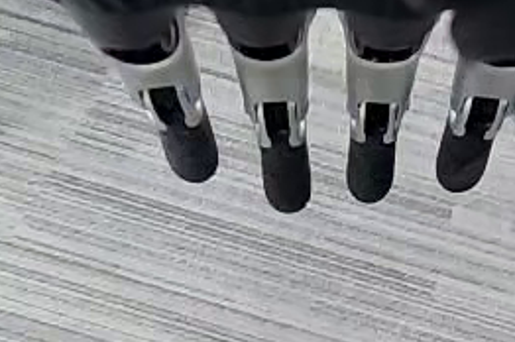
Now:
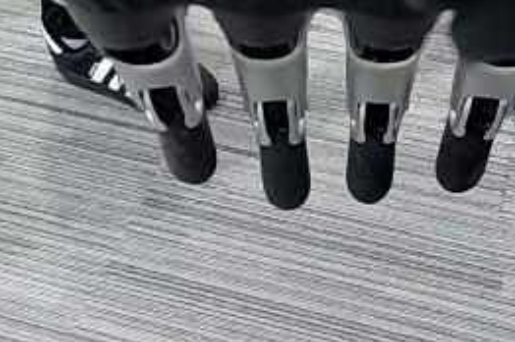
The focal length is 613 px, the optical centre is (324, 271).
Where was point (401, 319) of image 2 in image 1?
[351, 243]
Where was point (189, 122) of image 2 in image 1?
on the gripper
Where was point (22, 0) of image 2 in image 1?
out of view
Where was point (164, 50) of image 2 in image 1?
on the gripper
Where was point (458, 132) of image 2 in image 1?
on the gripper
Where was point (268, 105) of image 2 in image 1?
on the gripper
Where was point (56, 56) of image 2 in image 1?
out of view
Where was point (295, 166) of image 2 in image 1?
on the gripper
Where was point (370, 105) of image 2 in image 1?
on the gripper
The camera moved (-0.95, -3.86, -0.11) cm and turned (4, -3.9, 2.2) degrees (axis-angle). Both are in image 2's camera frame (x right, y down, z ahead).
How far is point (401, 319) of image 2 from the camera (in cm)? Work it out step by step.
In image 1: (351, 243)
Lens distortion: small
With the camera's turn undone = (351, 243) rotated by (-4, 3.9, -2.2) degrees = (393, 284)
Disparity in y = 284 - 319 = -35 px
Pixels from centre = 284 - 271 = 13 px
Depth = (focal length × move down - pixels from centre × move ahead) / disparity = (613 × (-3.86) - 13 × (-0.11)) / (-35) = (-2366.18 - (-1.43)) / (-35) = -2364.75 / (-35) = 67.6 cm
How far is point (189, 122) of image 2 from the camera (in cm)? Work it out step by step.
In image 1: it moves with the camera, so can't triangulate
Depth by eye ≈ 14.3 cm
